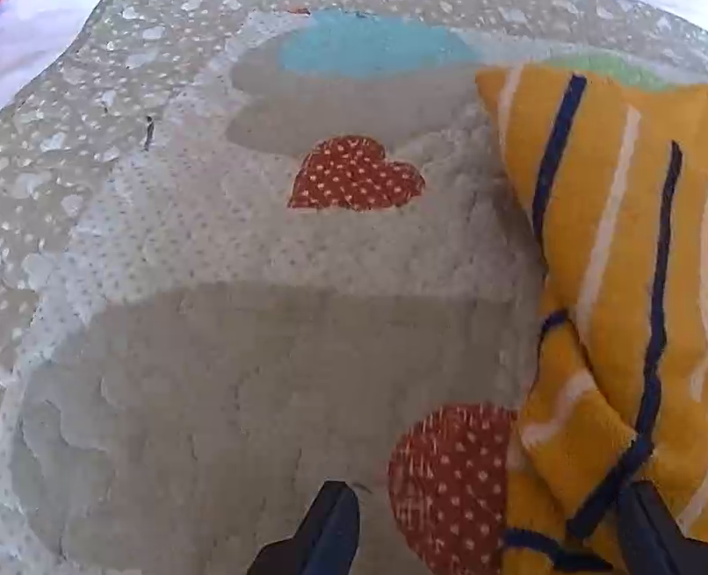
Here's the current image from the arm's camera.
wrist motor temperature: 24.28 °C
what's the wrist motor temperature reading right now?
24.28 °c
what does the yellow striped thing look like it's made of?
soft knitted fabric
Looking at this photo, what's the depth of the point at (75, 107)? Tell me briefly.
The depth is 21.9 cm.
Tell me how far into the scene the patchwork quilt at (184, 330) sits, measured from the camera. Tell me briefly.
Its depth is about 15.6 cm.
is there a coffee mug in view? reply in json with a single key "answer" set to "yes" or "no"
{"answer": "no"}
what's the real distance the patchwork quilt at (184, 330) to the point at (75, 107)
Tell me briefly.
Close to 14.2 cm.
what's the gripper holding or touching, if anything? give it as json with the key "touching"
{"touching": "yellow striped cloth"}
